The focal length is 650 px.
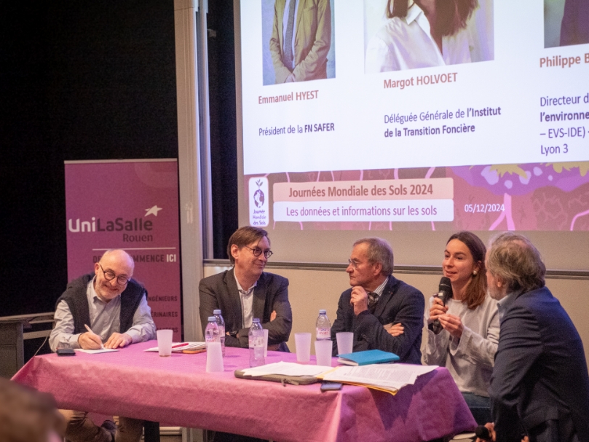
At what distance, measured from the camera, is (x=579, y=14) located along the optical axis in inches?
140

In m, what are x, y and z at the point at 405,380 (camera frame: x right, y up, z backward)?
(0.38, -0.55, -2.25)

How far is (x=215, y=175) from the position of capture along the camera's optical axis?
5.05 metres

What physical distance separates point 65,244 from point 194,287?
1.44m

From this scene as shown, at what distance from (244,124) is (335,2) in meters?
1.06

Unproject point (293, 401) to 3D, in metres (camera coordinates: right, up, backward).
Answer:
(0.00, -0.62, -2.24)

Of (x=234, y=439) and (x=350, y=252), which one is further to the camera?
(x=350, y=252)

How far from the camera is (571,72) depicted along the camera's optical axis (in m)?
3.58

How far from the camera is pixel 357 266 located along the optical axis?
3.21 meters

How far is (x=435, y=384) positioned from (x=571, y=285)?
1542 millimetres

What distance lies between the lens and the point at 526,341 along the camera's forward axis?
2.20 meters

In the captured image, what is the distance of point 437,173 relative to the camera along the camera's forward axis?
13.1ft

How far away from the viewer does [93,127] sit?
18.3 ft

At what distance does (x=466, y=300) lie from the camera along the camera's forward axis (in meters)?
3.11

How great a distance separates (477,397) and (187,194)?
2776 mm

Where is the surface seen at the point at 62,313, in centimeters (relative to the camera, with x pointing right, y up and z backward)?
(-121, -48, -341)

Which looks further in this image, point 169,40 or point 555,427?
point 169,40

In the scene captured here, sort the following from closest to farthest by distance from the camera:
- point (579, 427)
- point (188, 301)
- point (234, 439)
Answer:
point (579, 427) → point (234, 439) → point (188, 301)

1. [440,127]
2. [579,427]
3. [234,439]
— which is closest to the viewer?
[579,427]

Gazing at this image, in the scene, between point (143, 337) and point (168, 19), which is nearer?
point (143, 337)

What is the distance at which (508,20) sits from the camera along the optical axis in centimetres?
377

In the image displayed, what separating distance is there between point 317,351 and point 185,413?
563 millimetres

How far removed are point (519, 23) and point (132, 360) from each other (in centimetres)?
280
